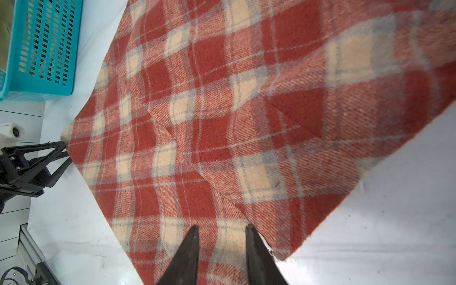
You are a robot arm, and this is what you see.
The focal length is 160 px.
Prompt: In the approach direction, what's the distance between the fingertips and the plaid cloth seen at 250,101 (centimeters)?
Response: The plaid cloth: 8.7 centimeters.

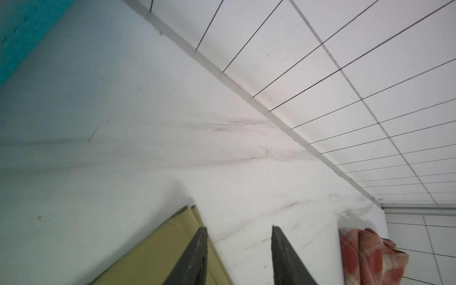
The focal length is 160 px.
Prompt: In the approach direction, what's the distance between the fingertips and the cloth seen at 374,262 (centimeters)?
Response: The cloth seen at 374,262: 13.2 centimeters.

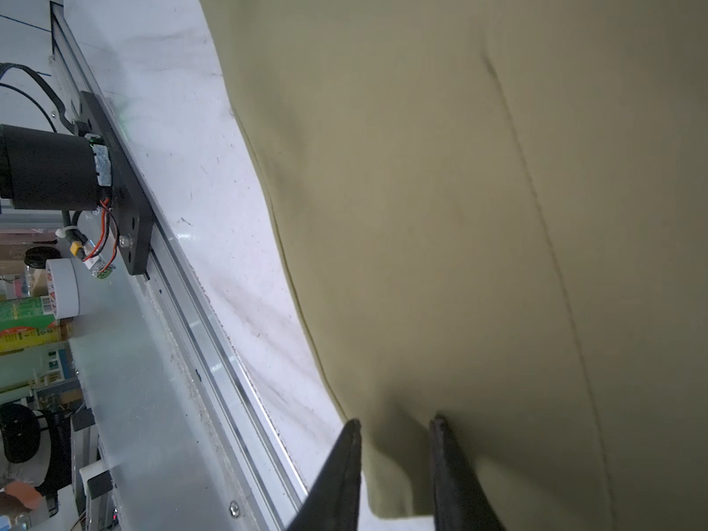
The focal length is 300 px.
Prompt: In the approach direction, what's the distance between the fingertips and the cloth seen at 547,183 (centimeters)?
Response: The cloth seen at 547,183: 0.8 centimeters.

